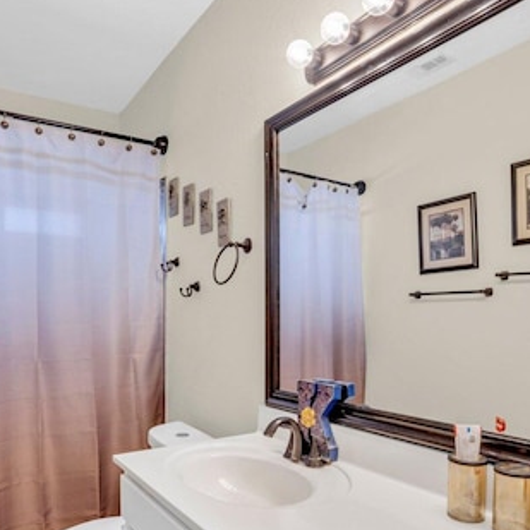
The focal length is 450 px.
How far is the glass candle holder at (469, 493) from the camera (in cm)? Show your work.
Edge pixels: (468, 461), (465, 523)
True size: about 11.5 cm
Apparent size = sqrt((468 - 465)^2 + (523 - 461)^2) = 62 px
Distance from the camera = focal length * true size / apparent size = 450 * 11.5 / 62 = 83.5 cm
